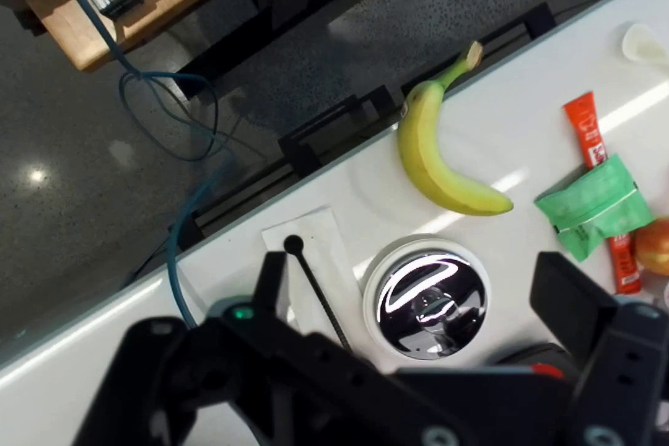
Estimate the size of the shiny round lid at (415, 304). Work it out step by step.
Physical size ≈ 12.4 cm
Edge pixels: (376, 304), (485, 304)
Size in the image = 485 − 376 = 109 px
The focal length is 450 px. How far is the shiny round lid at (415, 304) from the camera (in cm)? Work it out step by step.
Depth = focal length × physical size ÷ size in the image = 450 × 12.4 ÷ 109 = 51.2 cm
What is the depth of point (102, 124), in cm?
127.4
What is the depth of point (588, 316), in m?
0.127
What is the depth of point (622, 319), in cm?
11.3
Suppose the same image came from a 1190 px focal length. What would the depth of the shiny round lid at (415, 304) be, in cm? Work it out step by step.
Depth = focal length × physical size ÷ size in the image = 1190 × 12.4 ÷ 109 = 135.4 cm
